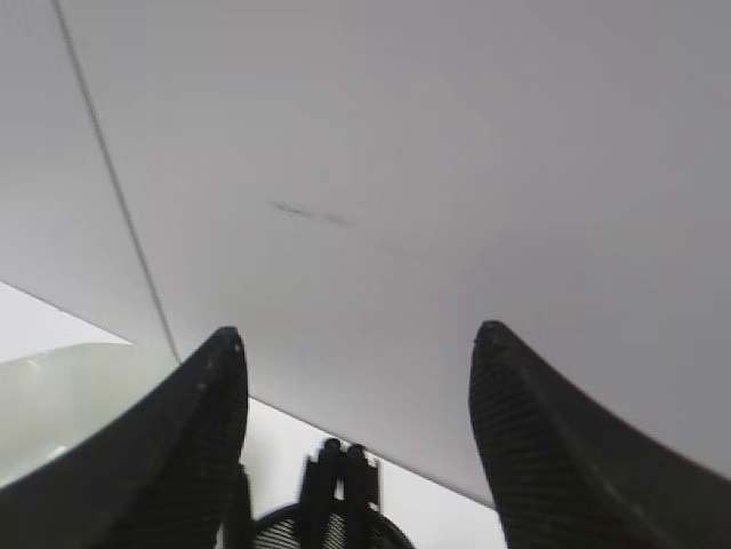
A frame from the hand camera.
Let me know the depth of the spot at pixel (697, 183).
It's 180 millimeters away.
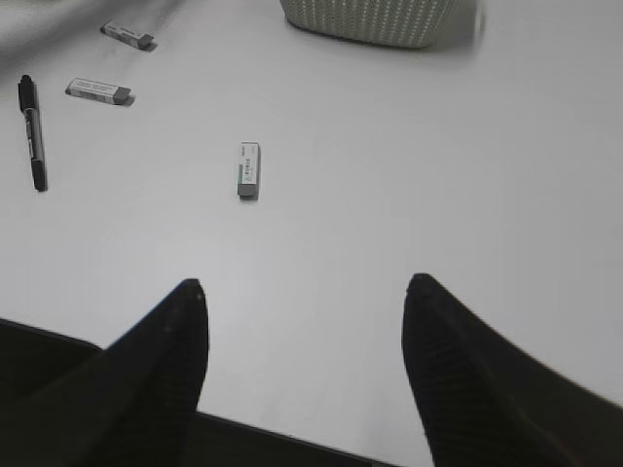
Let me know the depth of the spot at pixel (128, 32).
It's 489 millimeters away.
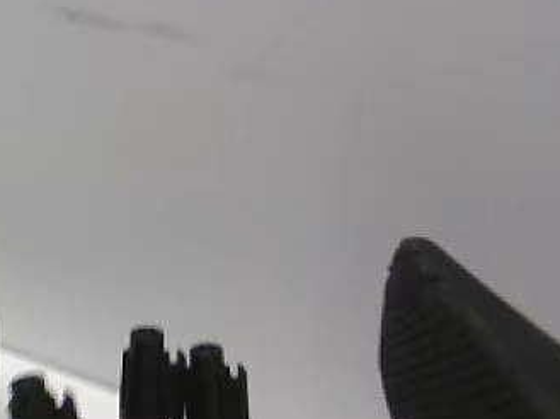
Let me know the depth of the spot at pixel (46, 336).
It's 353 millimeters away.
